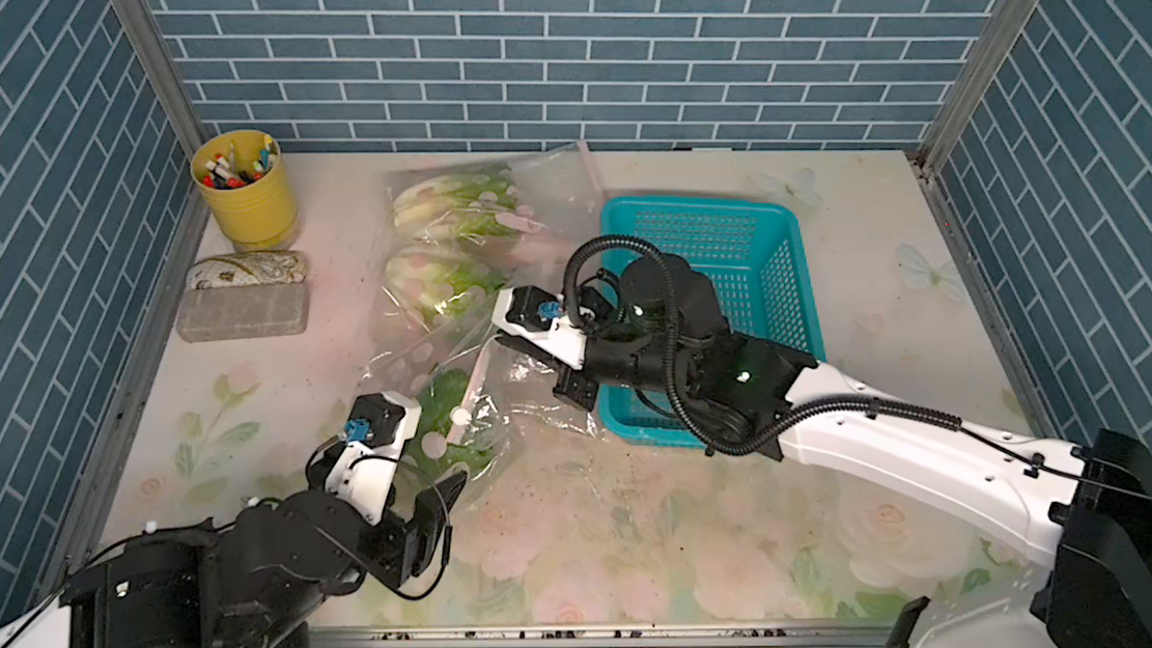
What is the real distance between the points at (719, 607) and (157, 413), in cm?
70.8
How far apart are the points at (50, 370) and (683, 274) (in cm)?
75.7
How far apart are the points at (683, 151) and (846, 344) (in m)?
0.408
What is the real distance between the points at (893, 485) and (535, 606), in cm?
44.0
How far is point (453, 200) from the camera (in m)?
1.069
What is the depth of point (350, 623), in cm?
80.6
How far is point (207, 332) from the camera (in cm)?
100.4
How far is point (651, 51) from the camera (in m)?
1.123
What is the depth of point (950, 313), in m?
1.057
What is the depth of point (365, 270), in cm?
110.1
